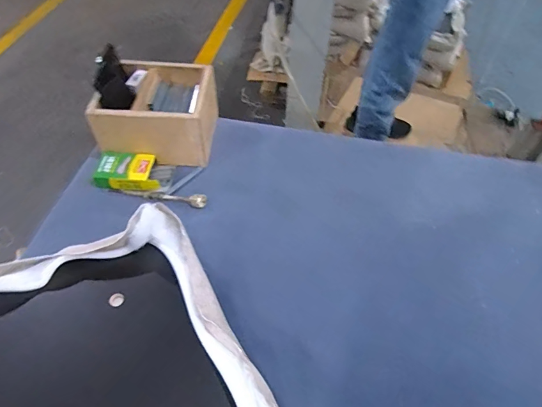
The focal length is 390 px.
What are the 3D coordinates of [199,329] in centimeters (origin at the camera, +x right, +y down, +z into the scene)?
(-10.2, 17.8, 55.3)

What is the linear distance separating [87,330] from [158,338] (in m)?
0.10

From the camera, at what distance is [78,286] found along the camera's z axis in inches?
23.73

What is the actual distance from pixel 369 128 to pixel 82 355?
1.03 metres

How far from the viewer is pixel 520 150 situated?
1.51 m

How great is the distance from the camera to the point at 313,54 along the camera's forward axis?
4.264 feet

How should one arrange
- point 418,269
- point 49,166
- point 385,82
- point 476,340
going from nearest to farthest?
point 476,340 < point 418,269 < point 385,82 < point 49,166

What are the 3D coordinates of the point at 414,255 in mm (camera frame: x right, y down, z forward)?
(270, 98, 735)

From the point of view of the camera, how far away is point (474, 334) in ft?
2.04

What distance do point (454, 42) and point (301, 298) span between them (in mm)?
1798

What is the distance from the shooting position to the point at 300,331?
657 mm

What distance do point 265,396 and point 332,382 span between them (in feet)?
0.47

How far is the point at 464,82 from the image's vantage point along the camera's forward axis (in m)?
2.18

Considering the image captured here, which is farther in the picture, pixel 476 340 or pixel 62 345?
pixel 476 340

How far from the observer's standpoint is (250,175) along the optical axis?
2.750 ft

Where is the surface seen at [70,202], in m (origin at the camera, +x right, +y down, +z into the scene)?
(-0.402, -0.002, 0.785)

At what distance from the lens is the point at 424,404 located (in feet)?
1.84

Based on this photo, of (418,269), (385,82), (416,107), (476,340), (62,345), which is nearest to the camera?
(62,345)

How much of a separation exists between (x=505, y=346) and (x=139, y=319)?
56.1 centimetres

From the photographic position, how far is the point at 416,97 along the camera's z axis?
5.695 feet

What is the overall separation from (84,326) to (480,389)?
581 millimetres

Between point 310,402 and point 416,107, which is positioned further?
point 416,107

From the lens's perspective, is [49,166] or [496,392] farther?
[49,166]
